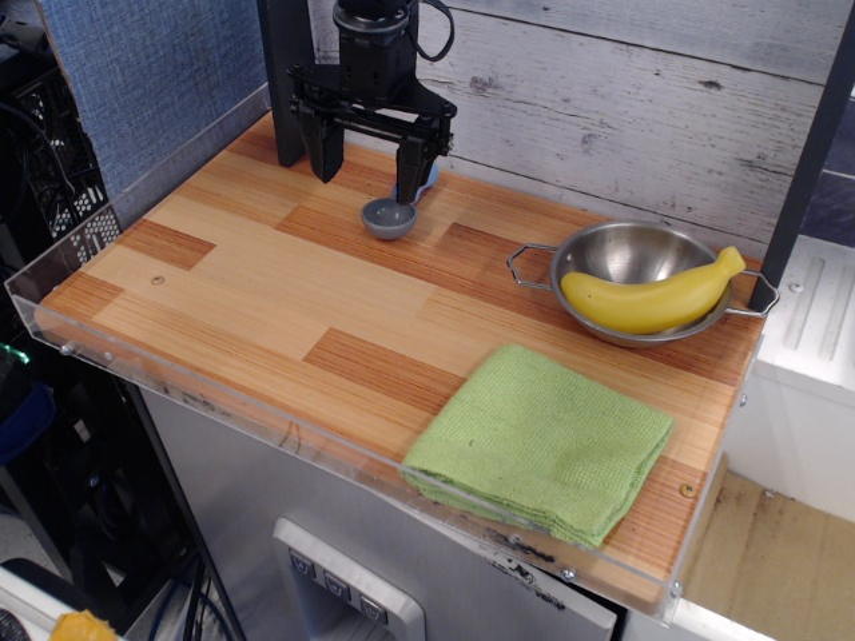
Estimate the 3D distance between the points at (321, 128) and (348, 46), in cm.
5.9
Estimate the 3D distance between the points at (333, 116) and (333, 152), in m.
0.031
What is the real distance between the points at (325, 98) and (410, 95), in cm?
5.4
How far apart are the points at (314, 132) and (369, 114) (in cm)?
3.4
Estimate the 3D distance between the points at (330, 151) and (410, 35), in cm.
8.8
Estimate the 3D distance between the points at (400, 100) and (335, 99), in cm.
5.0
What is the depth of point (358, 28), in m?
0.417
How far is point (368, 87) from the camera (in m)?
0.447
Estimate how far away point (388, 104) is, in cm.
45.2
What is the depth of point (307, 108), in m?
0.472
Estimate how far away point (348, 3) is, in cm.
41.6
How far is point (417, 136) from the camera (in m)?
0.458
